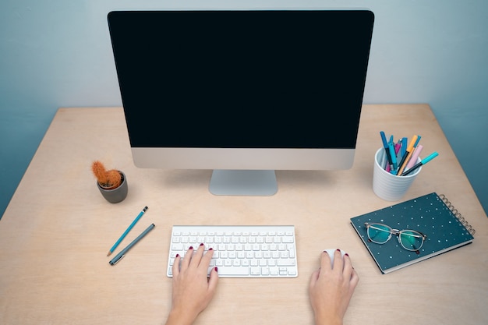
Taking depth into account, the eyeglasses at (402, 234) and the teal notebook at (419, 220) are 0.07 metres apart.
Taking depth into account, the white keyboard at (240, 250) and the monitor stand at (243, 182) are 0.21 metres apart.
Taking depth into account, the white pen cup at (390, 180) and the computer monitor at (242, 90) are 0.43 metres apart.
In the comparison of the teal notebook and the monitor stand, the larger is the teal notebook.
The width of the teal notebook is 0.15 metres.
Comparing the computer monitor with the monitor stand, the object at greater depth is the monitor stand.
Along its longest axis, the white keyboard measures 0.29 metres.
